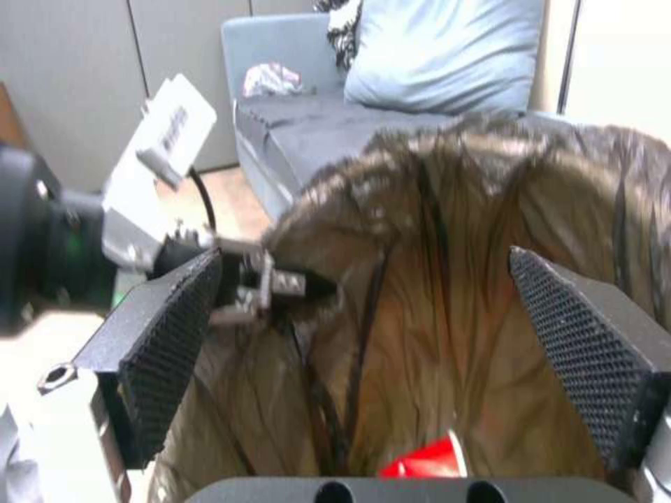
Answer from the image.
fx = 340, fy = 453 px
**Question:** Give the depth of the spot at x=31, y=131 relative to the camera.
1. 1.48 meters
2. 4.71 meters
3. 0.83 meters
4. 2.64 meters
**Answer:** 1

**Question:** What's the distance to the spot at x=532, y=93 from the camera position?
1. 1.63 meters
2. 0.64 meters
3. 1.02 meters
**Answer:** 3

**Question:** In this photo, does the spot at x=137, y=110 lie less than 2.5 meters from the point the shot was taken from?
1. No
2. Yes
**Answer:** 2

**Question:** dist the spot at x=31, y=131 to the spot at x=93, y=107?
1. 0.42 meters
2. 0.15 meters
3. 0.25 meters
4. 0.69 meters
**Answer:** 3

**Question:** Compared with the spot at x=544, y=62, is the spot at x=103, y=107 farther from the camera?
1. Yes
2. No
**Answer:** 1

**Question:** Nearer to camera: the spot at x=93, y=107, or the spot at x=262, y=183?
1. the spot at x=262, y=183
2. the spot at x=93, y=107
**Answer:** 1

